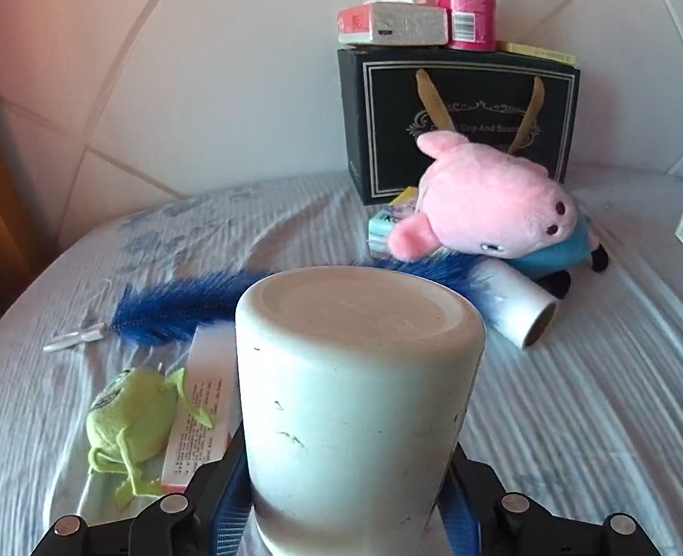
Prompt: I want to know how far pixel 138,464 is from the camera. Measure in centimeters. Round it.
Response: 18 cm

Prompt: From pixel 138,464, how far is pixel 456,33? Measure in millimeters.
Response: 471 mm

